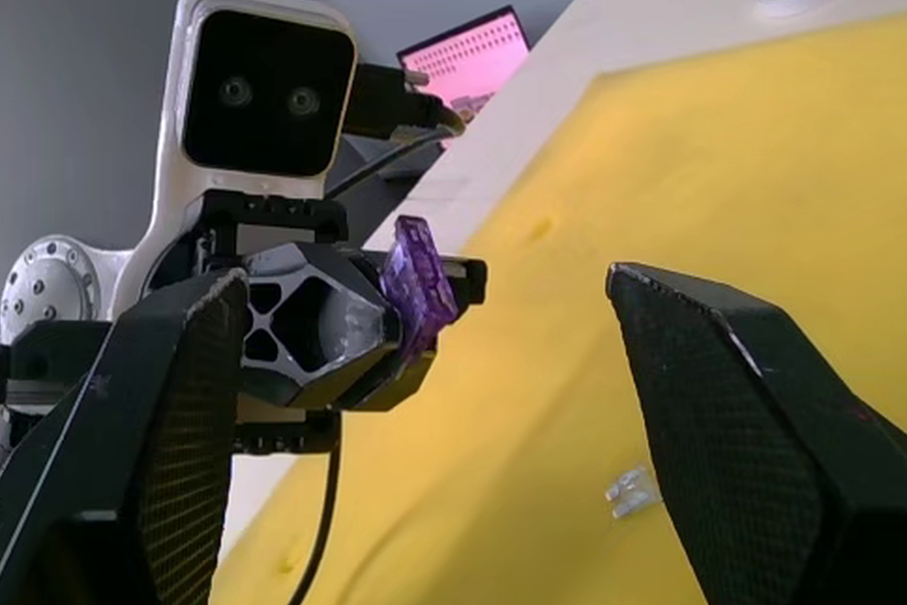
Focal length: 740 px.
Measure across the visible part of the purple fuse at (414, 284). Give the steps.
Actual size ≈ 1.9 cm
Edges: (395, 226), (434, 341)
Size in pixels = √((434 - 395)² + (341 - 226)²) = 121 px
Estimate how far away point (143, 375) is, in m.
0.068
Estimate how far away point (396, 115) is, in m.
0.216
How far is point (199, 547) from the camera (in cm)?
7.7
